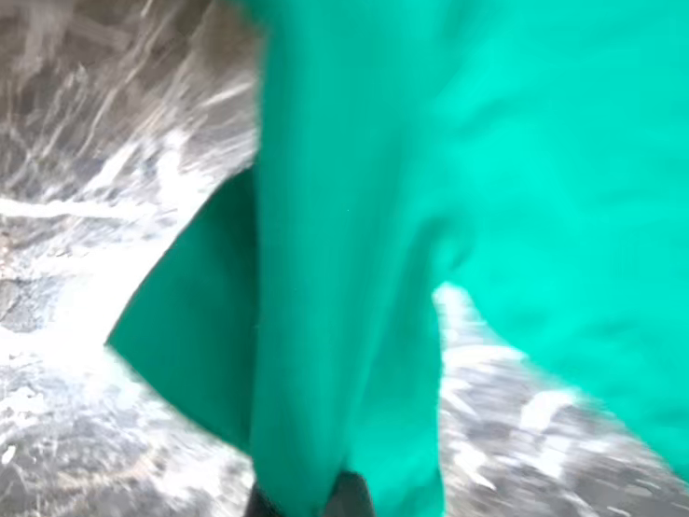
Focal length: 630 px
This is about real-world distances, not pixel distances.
point (x=2, y=20) / point (x=531, y=396) distance: 0.242 meters.
dist point (x=531, y=126) to point (x=517, y=472): 0.149 meters.
camera range to point (x=2, y=20): 0.165 meters.
depth reading for point (x=110, y=237): 0.199 meters.
point (x=531, y=396) depth value: 0.284 meters.
